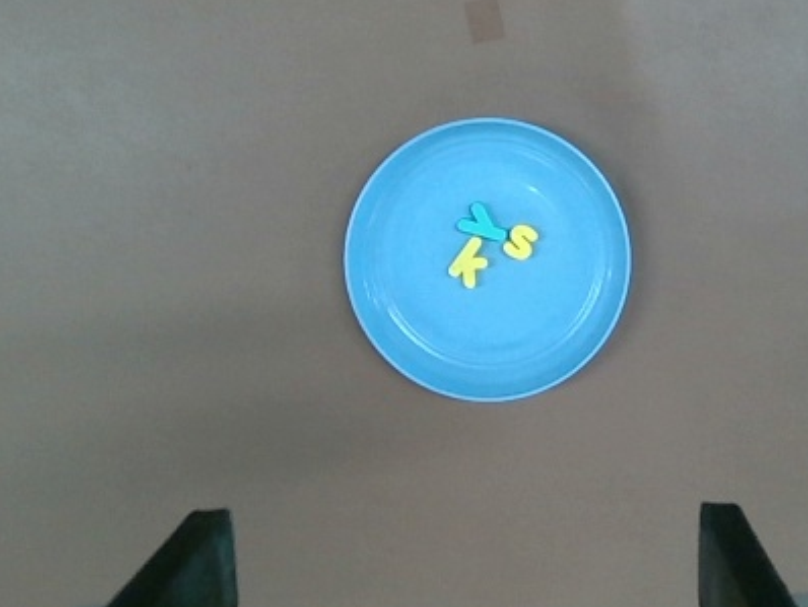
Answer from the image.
Along the approach direction, how far is the blue plate at pixel (x=506, y=327) past the fingertips (centimeters)?
Answer:
The remaining forward travel before the fingers are even with the blue plate at pixel (x=506, y=327) is 39.9 centimeters.
